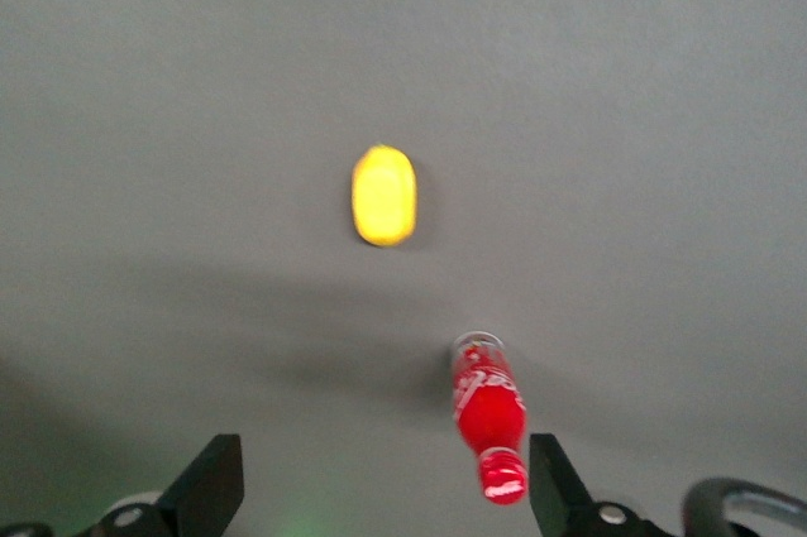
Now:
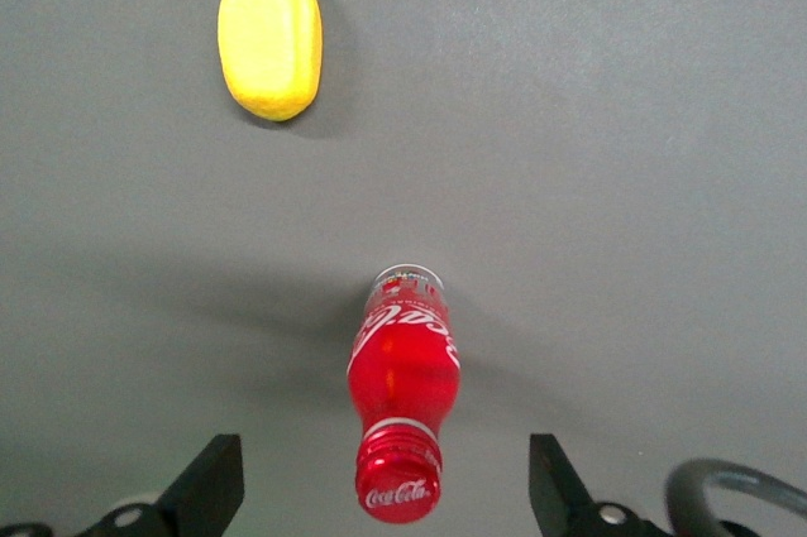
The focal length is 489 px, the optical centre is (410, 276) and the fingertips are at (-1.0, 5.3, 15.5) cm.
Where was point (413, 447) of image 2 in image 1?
[510, 463]
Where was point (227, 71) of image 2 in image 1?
[358, 222]
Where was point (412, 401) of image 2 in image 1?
[502, 435]
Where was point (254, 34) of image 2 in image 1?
[378, 201]
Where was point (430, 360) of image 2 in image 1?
[508, 408]
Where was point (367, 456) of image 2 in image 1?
[485, 469]
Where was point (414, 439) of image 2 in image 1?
[509, 458]
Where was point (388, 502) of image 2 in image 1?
[498, 492]
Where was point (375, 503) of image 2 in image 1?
[491, 493]
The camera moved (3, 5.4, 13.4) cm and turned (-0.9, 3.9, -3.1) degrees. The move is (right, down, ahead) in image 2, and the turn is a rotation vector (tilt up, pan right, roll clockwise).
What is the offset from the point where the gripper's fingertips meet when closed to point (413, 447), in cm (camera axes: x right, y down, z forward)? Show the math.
Same point in image 1: (510, 463)
Lens distortion: small
With the camera's turn undone = (510, 463) rotated by (0.9, -3.9, 3.1) degrees = (465, 456)
Parallax in x = 465 - 413 = 52 px
Pixels from centre = 465 - 410 = 55 px
Depth = (focal length * move right - pixels from centre * move ahead) / parallax = (489 * 3 - 55 * 13.4) / 52 = (1467 - 737) / 52 = 730 / 52 = 14.0 cm
Right of the camera = (x - centre x) * depth / focal length = (413 - 410) * 14.0 / 489 = 0.1 cm
Down from the camera = (y - centre y) * depth / focal length = (447 - 276) * 14.0 / 489 = 4.9 cm
From the fingertips = (right, down, depth) - fingertips = (0.1, 4.9, 14.0) - (-1.0, 5.3, 15.5) = (1.1, -0.4, -1.5) cm
Between the fingers? yes
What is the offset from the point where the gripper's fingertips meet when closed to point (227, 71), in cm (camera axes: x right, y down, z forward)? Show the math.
Same point in image 1: (358, 222)
Lens distortion: small
With the camera's turn undone = (358, 222) rotated by (0.9, -3.9, 3.1) degrees = (327, 210)
Parallax in y = 210 - 71 = 139 px
Pixels from centre = 210 - 276 = -66 px
Depth = (focal length * move down - pixels from centre * move ahead) / parallax = (489 * 5.4 - (-66) * 13.4) / 139 = (2640.6 - (-884.4)) / 139 = 3525 / 139 = 25.4 cm
Right of the camera: about -9.6 cm
Down from the camera: about -10.7 cm
From the fingertips = (right, down, depth) - fingertips = (-9.6, -10.7, 25.4) - (-1.0, 5.3, 15.5) = (-8.6, -16.0, 9.9) cm
Between the fingers? no
